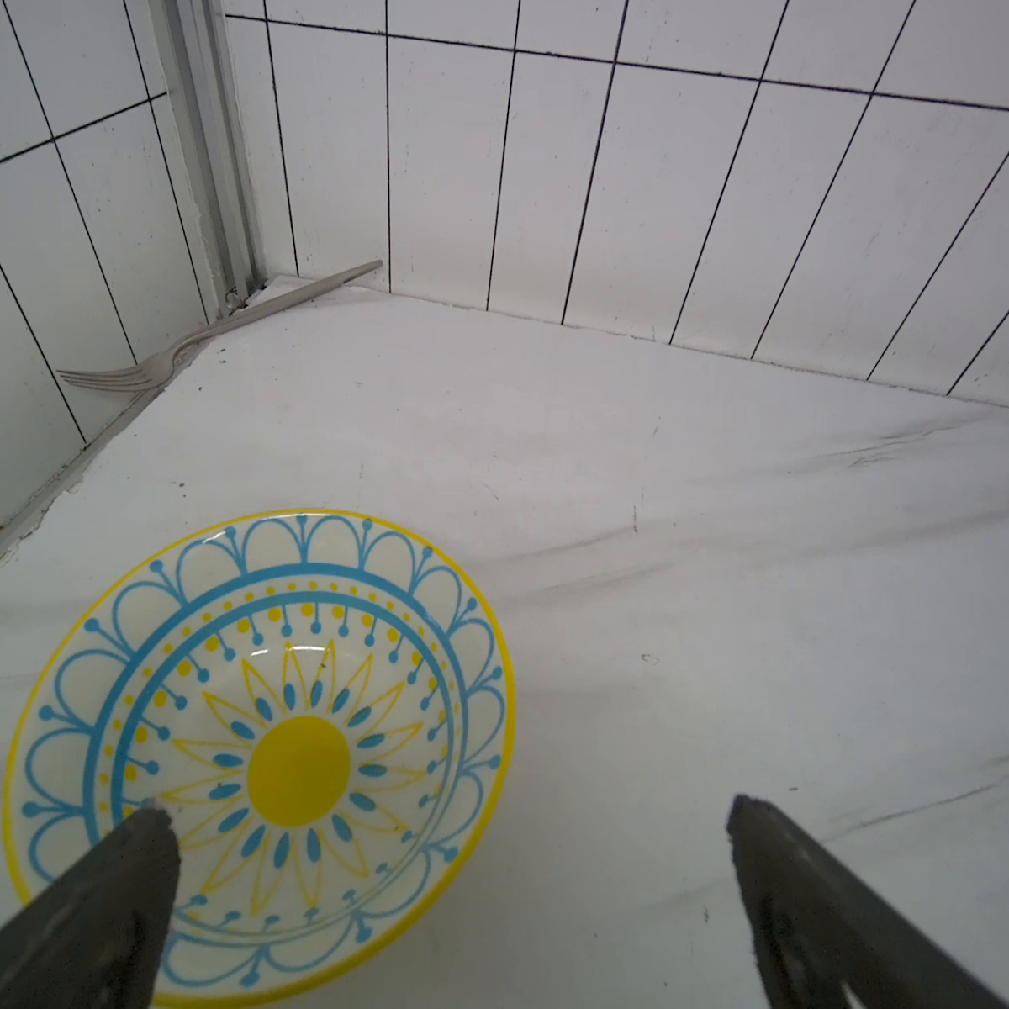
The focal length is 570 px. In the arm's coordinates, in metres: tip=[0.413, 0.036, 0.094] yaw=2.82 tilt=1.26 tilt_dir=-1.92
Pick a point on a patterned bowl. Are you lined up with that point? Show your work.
Patterned bowl: pixel (303, 767)
Going straight down, the gripper lands at: (414, 893)
Gap right in the picture ≈ -0.034 m
Gap up in the picture ≈ 0.040 m
Picture right, in the arm's axes = (cos(yaw), sin(yaw)) = (cos(2.82), sin(2.82)) = (-0.949, 0.316)
Picture up, in the arm's axes = (-sin(yaw), cos(yaw)) = (-0.316, -0.949)
Move = gap right · picture right + gap up · picture up = -0.034 · (-0.949, 0.316) + 0.040 · (-0.316, -0.949) = (0.020, -0.049) m
New position = tip + move = (0.413, 0.036) + (0.020, -0.049) = (0.433, -0.013) m
Length of the move = √(0.020² + (-0.049)²) = 0.053 m
Lined up (within 0.02 m)? 0.053 ≥ 0.02, so no
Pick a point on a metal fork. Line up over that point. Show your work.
Metal fork: pixel (273, 305)
Going straight down, the gripper lands at: (414, 893)
Gap right in the picture ≈ -0.098 m
Gap up in the picture ≈ 0.328 m
Picture right, in the arm's axes = (cos(yaw), sin(yaw)) = (cos(2.82), sin(2.82)) = (-0.949, 0.316)
Picture up, in the arm's axes = (-sin(yaw), cos(yaw)) = (-0.316, -0.949)
Move = gap right · picture right + gap up · picture up = -0.098 · (-0.949, 0.316) + 0.328 · (-0.316, -0.949) = (-0.011, -0.342) m
New position = tip + move = (0.413, 0.036) + (-0.011, -0.342) = (0.402, -0.306) m
Length of the move = √((-0.011)² + (-0.342)²) = 0.342 m
Lined up already (within 0.02 m)? 0.342 ≥ 0.02, so no
